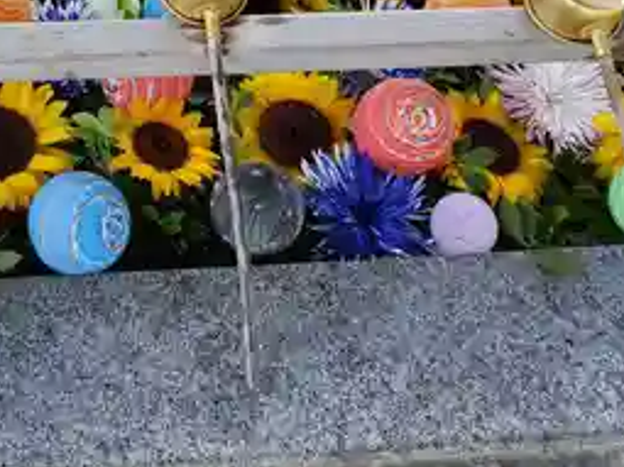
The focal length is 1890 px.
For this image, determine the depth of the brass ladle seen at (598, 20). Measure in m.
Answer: about 1.448m
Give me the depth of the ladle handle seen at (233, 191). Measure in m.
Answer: about 1.371m
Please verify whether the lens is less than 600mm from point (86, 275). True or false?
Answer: false
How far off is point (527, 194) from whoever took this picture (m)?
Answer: about 1.567m
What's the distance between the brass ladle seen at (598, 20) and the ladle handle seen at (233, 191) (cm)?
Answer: about 31.9cm
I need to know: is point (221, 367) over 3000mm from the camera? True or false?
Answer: false
